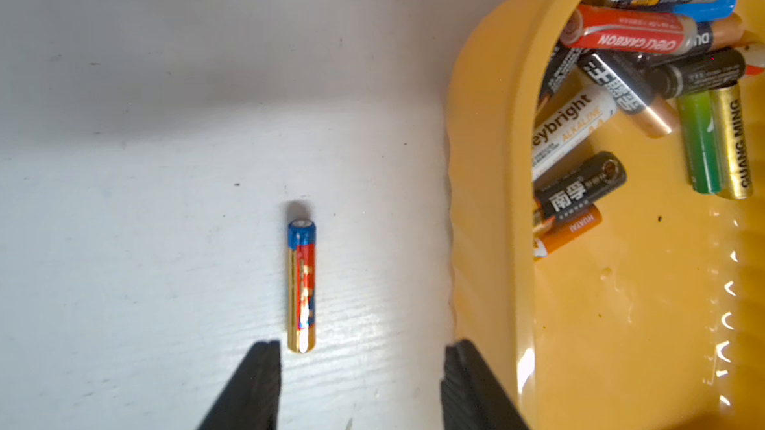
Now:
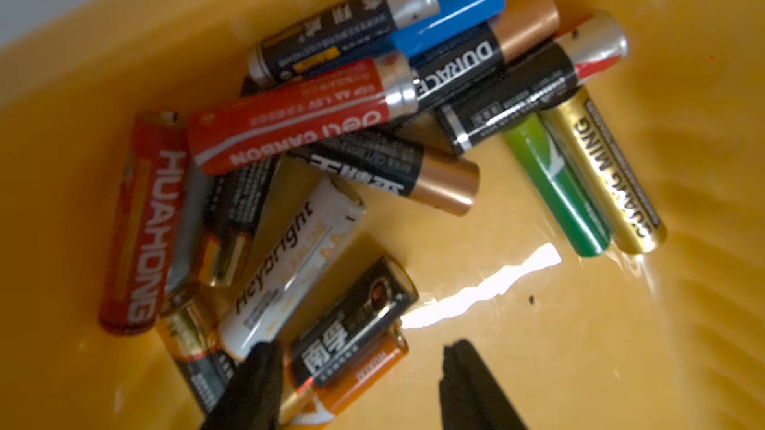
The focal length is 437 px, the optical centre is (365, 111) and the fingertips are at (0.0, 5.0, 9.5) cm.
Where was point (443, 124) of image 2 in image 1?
[670, 74]
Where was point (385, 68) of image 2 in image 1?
[683, 21]
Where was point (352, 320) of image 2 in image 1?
[590, 183]
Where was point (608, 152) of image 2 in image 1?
[741, 127]
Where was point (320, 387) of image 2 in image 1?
[552, 226]
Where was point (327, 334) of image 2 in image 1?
[570, 188]
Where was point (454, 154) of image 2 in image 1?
[666, 97]
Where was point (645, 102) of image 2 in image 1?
[757, 107]
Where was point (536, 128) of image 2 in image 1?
[706, 99]
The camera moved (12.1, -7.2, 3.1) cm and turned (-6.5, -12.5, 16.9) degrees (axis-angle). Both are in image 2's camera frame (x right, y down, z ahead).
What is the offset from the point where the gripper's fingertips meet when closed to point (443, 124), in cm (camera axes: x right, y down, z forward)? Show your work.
Match in image 1: (670, 74)
Lens distortion: small
With the camera's turn undone = (670, 74) rotated by (6.5, 12.5, -16.9) degrees = (812, -115)
Disparity in x = 812 - 443 = 369 px
Pixels from centre = 812 - 365 = 447 px
Depth = (focal length · move right - pixels from centre · move ahead) / disparity = (437 · 12.1 - 447 · 3.1) / 369 = (5287.7 - 1385.7) / 369 = 3902 / 369 = 10.6 cm
Right of the camera = (x - centre x) · depth / focal length = (443 - 365) · 10.6 / 437 = 1.9 cm
Down from the camera = (y - centre y) · depth / focal length = (124 - 111) · 10.6 / 437 = 0.3 cm
From the fingertips = (right, down, depth) - fingertips = (1.9, 0.3, 10.6) - (0.0, 5.0, 9.5) = (1.9, -4.7, 1.1) cm
Would closing now pinch that exact spot? no
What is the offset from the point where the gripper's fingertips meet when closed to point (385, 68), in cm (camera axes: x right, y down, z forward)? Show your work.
Match in image 1: (683, 21)
Lens distortion: small
With the camera's turn undone = (683, 21) rotated by (6.5, 12.5, -16.9) degrees = (817, -188)
Disparity in x = 817 - 385 = 432 px
Pixels from centre = 817 - 365 = 452 px
Depth = (focal length · move right - pixels from centre · move ahead) / disparity = (437 · 12.1 - 452 · 3.1) / 432 = (5287.7 - 1401.2) / 432 = 3886.5 / 432 = 9.0 cm
Right of the camera = (x - centre x) · depth / focal length = (385 - 365) · 9.0 / 437 = 0.4 cm
Down from the camera = (y - centre y) · depth / focal length = (68 - 111) · 9.0 / 437 = -0.9 cm
From the fingertips = (right, down, depth) - fingertips = (0.4, -0.9, 9.0) - (0.0, 5.0, 9.5) = (0.4, -5.9, -0.5) cm
Would closing now pinch that exact spot? no
